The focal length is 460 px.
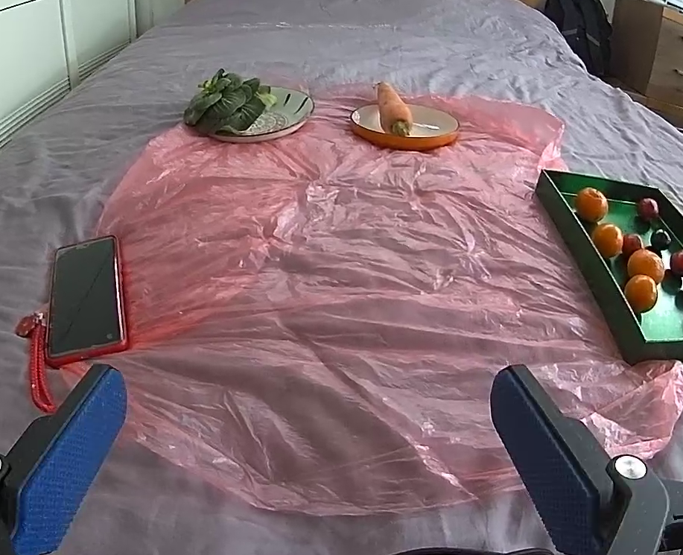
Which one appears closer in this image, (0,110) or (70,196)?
(70,196)

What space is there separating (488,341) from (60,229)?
0.450 metres

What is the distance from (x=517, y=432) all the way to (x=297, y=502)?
0.676 feet

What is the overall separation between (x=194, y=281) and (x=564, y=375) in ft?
1.070

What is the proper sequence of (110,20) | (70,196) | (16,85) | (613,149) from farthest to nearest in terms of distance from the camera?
(110,20) → (16,85) → (613,149) → (70,196)

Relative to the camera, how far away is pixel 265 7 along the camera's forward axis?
4.384 ft

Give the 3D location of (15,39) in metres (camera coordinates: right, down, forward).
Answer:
(-0.900, -0.650, 0.902)

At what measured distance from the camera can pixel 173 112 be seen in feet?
2.236

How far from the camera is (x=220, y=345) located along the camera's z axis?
346 millimetres

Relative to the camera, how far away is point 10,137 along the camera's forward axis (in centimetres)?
98.6

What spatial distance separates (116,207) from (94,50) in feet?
4.513

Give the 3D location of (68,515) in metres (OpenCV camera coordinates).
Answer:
(-0.054, 0.050, 0.072)

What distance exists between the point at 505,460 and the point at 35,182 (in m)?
0.610

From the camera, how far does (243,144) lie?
60.2 cm

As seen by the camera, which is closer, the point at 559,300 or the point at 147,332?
the point at 147,332

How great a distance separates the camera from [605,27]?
159.8cm

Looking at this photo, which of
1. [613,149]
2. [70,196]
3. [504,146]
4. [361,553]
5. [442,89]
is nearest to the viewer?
[361,553]

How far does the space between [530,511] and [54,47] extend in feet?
5.250

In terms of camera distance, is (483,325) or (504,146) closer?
(483,325)

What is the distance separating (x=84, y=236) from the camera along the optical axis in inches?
17.21

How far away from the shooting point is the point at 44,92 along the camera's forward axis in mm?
1112

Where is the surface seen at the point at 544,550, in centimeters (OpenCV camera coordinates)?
(13.2, 17.6, 23.5)

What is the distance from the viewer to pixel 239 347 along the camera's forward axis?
345 mm
